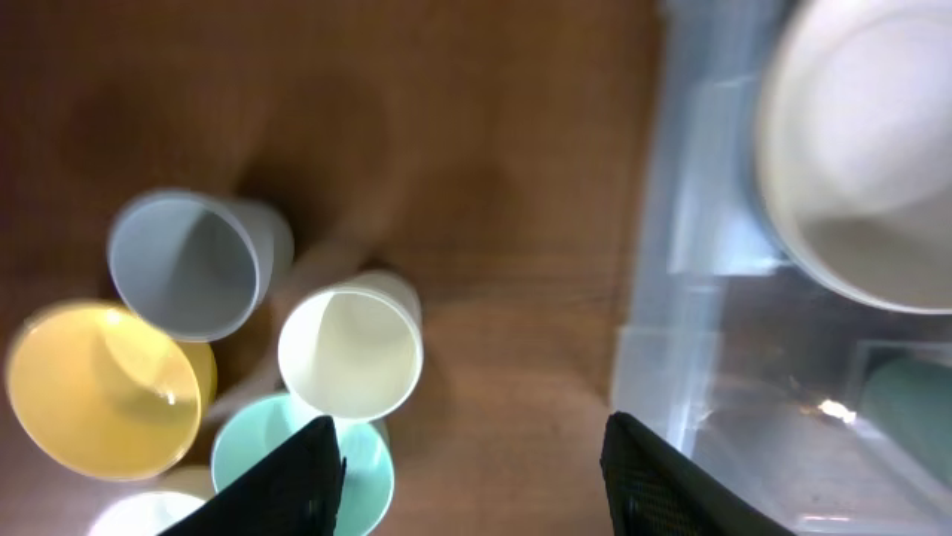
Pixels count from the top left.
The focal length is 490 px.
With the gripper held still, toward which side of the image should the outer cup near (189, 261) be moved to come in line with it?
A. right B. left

A

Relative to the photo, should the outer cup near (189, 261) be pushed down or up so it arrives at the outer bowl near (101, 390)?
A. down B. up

A

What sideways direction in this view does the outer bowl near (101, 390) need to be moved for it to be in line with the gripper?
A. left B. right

B

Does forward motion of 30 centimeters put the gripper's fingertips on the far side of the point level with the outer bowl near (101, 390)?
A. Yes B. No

A

